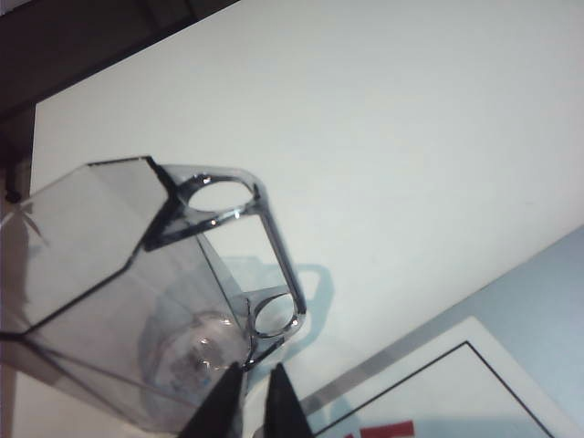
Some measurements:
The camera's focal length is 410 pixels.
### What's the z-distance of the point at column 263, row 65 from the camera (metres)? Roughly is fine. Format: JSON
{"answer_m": 0.45}

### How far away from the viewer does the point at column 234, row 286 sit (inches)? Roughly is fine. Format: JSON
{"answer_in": 10}

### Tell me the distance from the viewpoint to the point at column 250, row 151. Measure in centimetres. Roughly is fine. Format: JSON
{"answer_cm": 34}

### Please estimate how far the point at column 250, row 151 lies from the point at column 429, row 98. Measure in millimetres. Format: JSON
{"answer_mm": 146}

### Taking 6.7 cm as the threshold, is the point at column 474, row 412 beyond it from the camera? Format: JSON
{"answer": true}

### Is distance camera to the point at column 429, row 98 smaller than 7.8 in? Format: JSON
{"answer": false}

